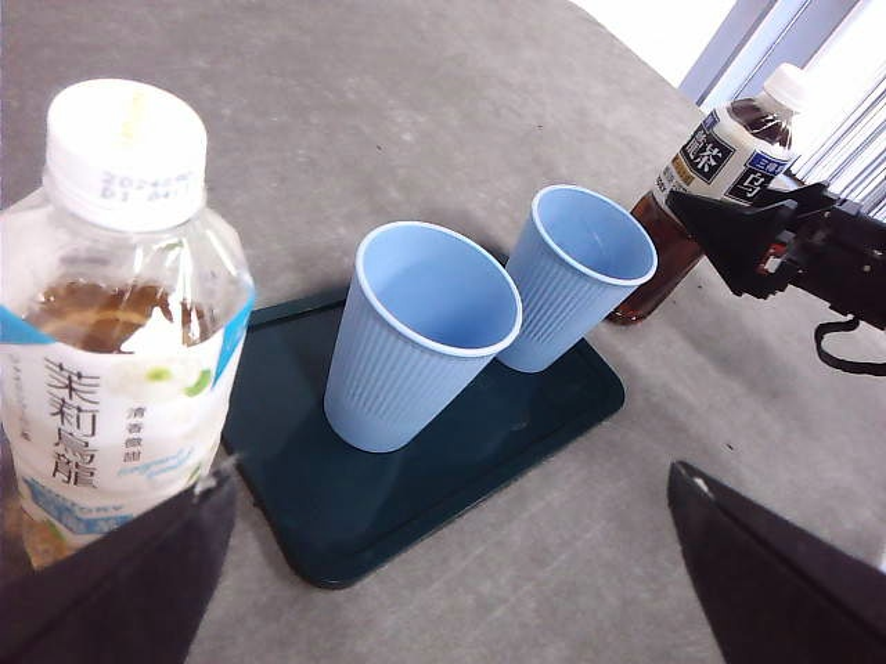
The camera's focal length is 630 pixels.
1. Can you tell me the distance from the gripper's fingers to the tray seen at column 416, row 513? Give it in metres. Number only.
0.220
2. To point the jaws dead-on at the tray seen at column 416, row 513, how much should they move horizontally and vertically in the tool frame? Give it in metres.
left: 0.021 and down: 0.135
